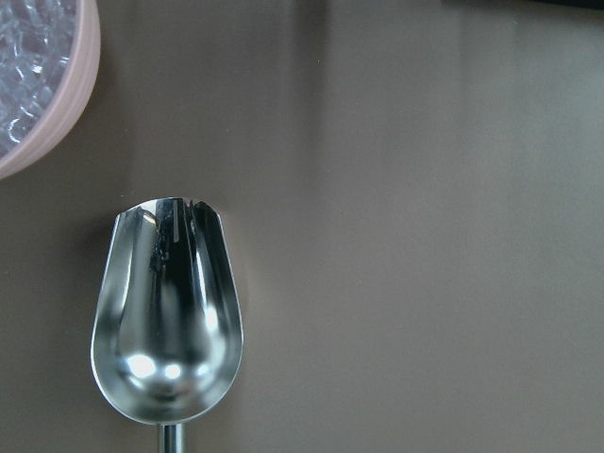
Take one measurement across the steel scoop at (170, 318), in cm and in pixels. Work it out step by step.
Physical size ~ 15.1 cm
Opposite edges: (153, 424), (191, 199)
Apparent size = sqrt((191 - 153)**2 + (424 - 199)**2) = 228 px
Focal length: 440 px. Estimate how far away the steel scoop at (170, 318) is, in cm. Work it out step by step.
Distance from the camera = focal length * physical size / apparent size = 440 * 15.1 / 228 = 29.1 cm
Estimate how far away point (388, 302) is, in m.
0.330
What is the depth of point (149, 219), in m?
0.302
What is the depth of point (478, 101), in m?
0.328
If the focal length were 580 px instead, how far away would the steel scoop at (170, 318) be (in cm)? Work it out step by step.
Distance from the camera = focal length * physical size / apparent size = 580 * 15.1 / 228 = 38.4 cm
